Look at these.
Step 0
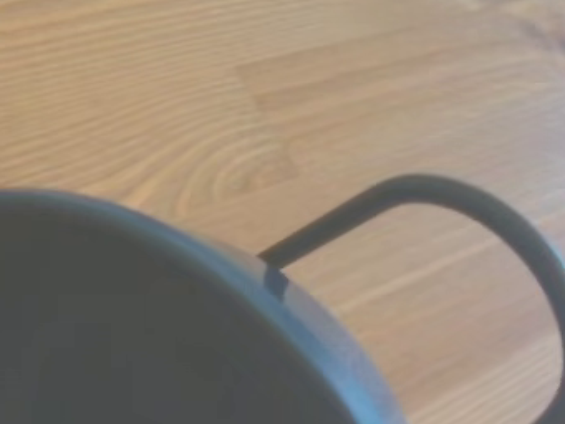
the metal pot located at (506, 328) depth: 13.5 inches
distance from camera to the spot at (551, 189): 15.4 inches
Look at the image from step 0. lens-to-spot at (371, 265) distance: 12.9 inches
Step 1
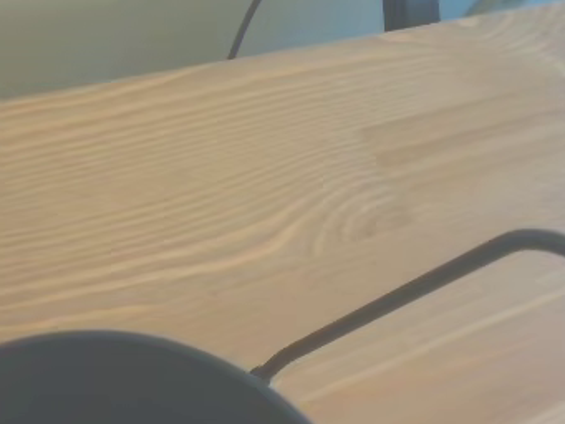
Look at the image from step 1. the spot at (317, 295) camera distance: 14.0 inches
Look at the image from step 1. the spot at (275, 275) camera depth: 13.9 inches
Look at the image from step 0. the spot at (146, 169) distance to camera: 11.9 inches
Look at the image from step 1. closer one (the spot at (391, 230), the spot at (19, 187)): The spot at (19, 187)
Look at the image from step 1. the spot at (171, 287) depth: 13.0 inches
